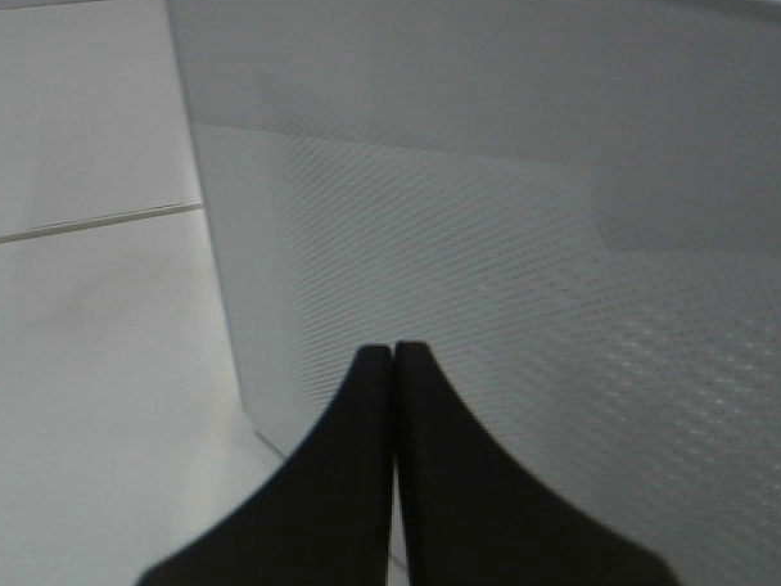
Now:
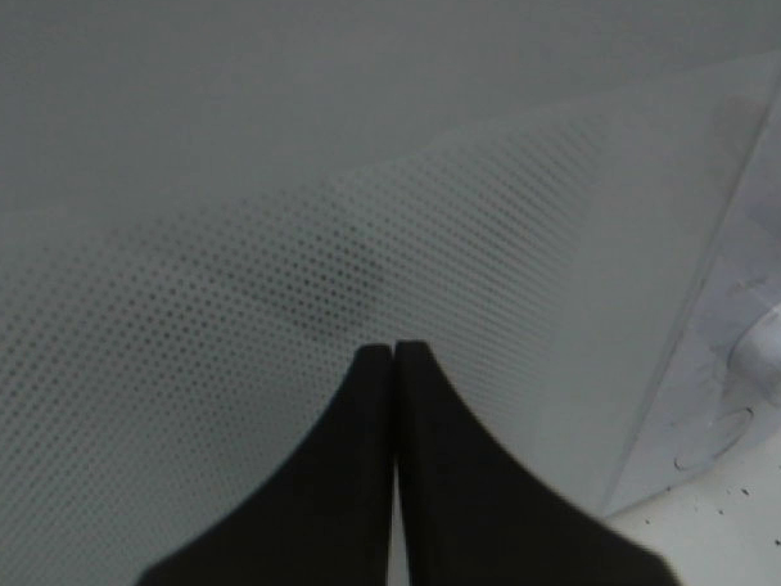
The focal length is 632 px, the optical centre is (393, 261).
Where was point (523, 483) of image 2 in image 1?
on the gripper
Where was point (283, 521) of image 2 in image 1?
on the gripper
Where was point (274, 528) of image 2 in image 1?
on the gripper
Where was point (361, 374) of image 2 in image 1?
on the gripper
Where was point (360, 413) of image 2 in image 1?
on the gripper
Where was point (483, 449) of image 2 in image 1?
on the gripper
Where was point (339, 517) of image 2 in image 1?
on the gripper
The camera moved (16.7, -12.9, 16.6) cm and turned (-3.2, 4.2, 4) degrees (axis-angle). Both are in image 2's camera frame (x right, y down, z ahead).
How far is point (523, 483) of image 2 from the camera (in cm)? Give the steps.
In image 1: it moves with the camera, so can't triangulate
Depth by eye ≈ 7.4 cm
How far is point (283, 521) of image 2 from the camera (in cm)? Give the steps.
In image 1: it moves with the camera, so can't triangulate
Depth by eye ≈ 6.7 cm
